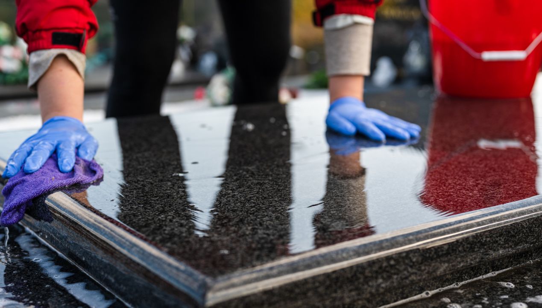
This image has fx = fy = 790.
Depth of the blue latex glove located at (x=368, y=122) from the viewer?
About 5.0 feet
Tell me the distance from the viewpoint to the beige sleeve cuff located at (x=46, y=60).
About 4.4 feet
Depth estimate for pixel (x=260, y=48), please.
About 6.6 feet
